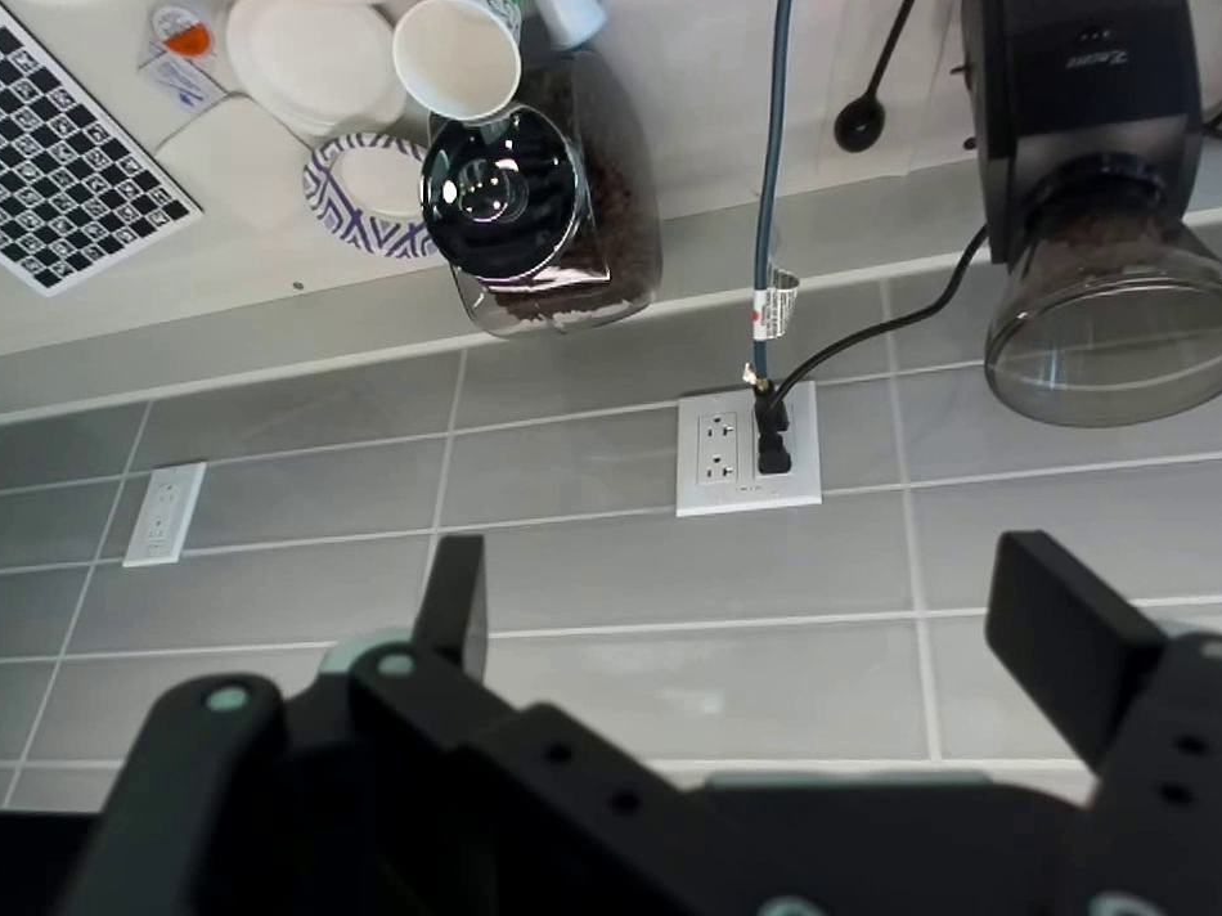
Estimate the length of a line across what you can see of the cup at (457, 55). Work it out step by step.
Actual size: about 9.0 cm
Edge pixels: (392, 55), (519, 55)
Size in the image = 519 - 392 = 127 px
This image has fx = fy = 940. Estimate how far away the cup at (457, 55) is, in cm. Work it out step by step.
Distance from the camera = focal length * actual size / size in the image = 940 * 9.0 / 127 = 66.6 cm
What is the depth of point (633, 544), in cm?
76.6
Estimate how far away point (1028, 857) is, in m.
0.09
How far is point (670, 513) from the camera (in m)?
0.77
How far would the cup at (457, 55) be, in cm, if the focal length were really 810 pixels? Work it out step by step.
Distance from the camera = focal length * actual size / size in the image = 810 * 9.0 / 127 = 57.4 cm
